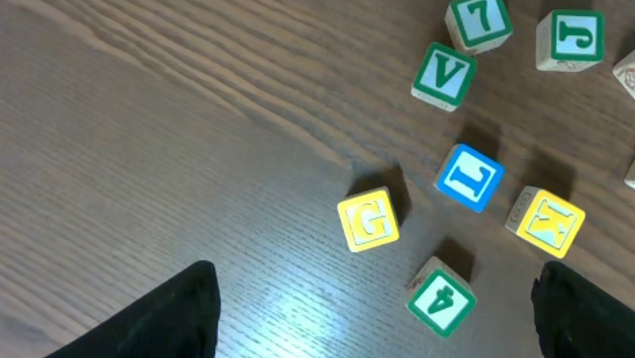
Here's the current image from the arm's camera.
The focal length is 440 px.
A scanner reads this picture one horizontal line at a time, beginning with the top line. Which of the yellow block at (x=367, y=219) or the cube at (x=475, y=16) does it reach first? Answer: the cube
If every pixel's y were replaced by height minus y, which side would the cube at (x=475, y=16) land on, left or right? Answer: right
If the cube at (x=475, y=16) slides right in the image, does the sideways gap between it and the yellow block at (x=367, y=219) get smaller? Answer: no
